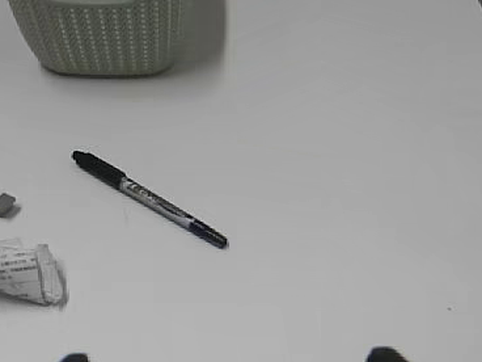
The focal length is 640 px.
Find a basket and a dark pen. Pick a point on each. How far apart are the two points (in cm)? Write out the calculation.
Basket: at (87, 25), depth ≈ 48.8 cm
Dark pen: at (89, 163), depth ≈ 47.2 cm
Difference in the image plane ≈ 10.6 cm
Depth difference = 48.8 - 47.2 = 1.6 cm
Total distance = √(difference in the image plane² + depth difference²) = √(10.6² + 1.6²) = 10.7 cm
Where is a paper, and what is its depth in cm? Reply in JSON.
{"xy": [8, 268], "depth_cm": 38.6}
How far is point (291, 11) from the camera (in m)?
0.614
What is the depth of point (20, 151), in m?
0.487
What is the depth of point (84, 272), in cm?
42.2
